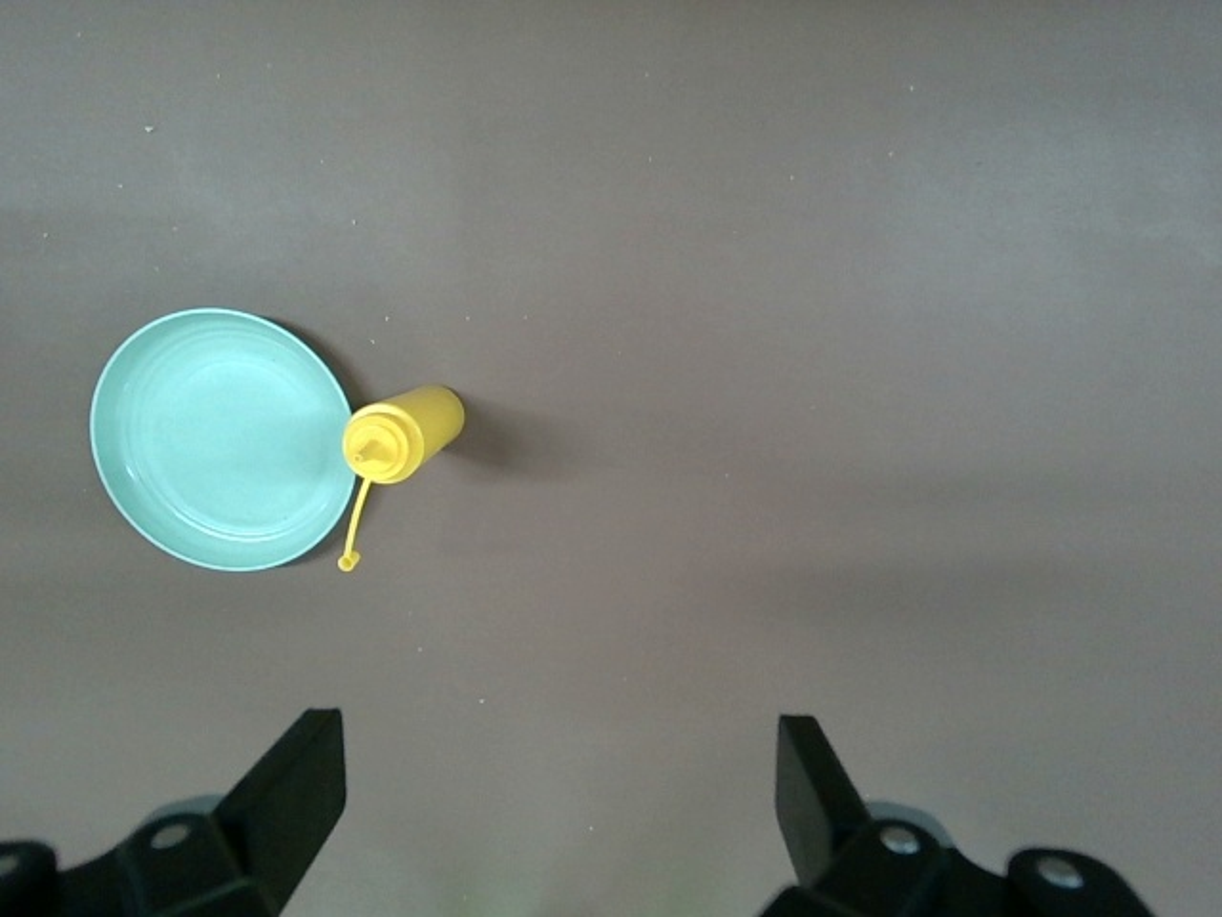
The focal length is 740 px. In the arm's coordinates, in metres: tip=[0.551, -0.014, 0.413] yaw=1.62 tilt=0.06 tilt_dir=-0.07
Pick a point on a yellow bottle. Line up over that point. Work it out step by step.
Yellow bottle: at (401, 430)
Spot straight below the gripper: (600, 447)
Error right in the image ≈ -0.109 m
Error up in the image ≈ 0.034 m
Image right, in the arm's axes = (cos(yaw), sin(yaw)) = (cos(1.62), sin(1.62)) = (-0.049, 0.999)
Image up, in the arm's axes = (-sin(yaw), cos(yaw)) = (-0.999, -0.049)
Move = error right × image right + error up × image up = -0.109 × (-0.049, 0.999) + 0.034 × (-0.999, -0.049) = (-0.029, -0.111) m
Target = tip + move = (0.551, -0.014) + (-0.029, -0.111) = (0.522, -0.125) m
Distance to move = √((-0.029)² + (-0.111)²) = 0.115 m
Lined up before moving (within 0.02 m)? 0.115 ≥ 0.02, so no
